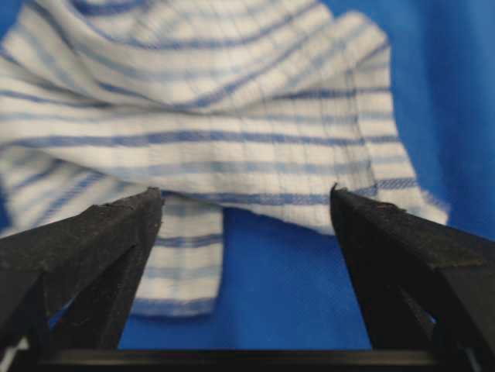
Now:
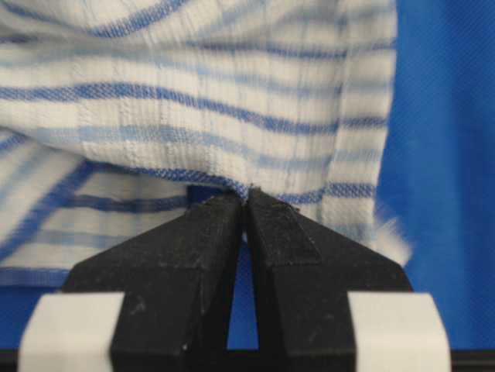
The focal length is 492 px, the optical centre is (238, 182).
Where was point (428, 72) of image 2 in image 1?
[413, 134]
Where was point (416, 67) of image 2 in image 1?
[404, 130]
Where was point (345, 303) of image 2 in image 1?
on the gripper
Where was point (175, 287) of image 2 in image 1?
on the gripper
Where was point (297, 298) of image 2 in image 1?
on the gripper
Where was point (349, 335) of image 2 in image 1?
on the gripper
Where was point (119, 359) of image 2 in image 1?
on the gripper
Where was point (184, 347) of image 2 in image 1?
on the gripper
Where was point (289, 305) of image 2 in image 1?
on the gripper
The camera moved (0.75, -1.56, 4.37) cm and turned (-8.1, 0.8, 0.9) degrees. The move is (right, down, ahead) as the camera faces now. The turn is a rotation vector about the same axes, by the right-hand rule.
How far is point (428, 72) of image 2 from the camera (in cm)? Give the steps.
In image 1: (413, 134)
Lens distortion: small
With the camera's turn undone = (413, 134) rotated by (8.1, -0.8, -0.9) degrees = (408, 60)
Parallax in x = 408 - 428 = -20 px
Pixels from centre = 408 - 238 = 170 px
Depth = (focal length · move right - pixels from centre · move ahead) / parallax = (492 · 0.75 - 170 · 4.37) / (-20) = (369 - 742.9) / (-20) = -373.9 / (-20) = 18.7 cm
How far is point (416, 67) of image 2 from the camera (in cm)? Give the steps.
In image 1: (404, 130)
Lens distortion: small
With the camera's turn undone = (404, 130) rotated by (8.1, -0.8, -0.9) degrees = (399, 56)
Parallax in x = 399 - 416 = -17 px
Pixels from centre = 399 - 238 = 161 px
Depth = (focal length · move right - pixels from centre · move ahead) / parallax = (492 · 0.75 - 161 · 4.37) / (-17) = (369 - 703.57) / (-17) = -334.57 / (-17) = 19.7 cm
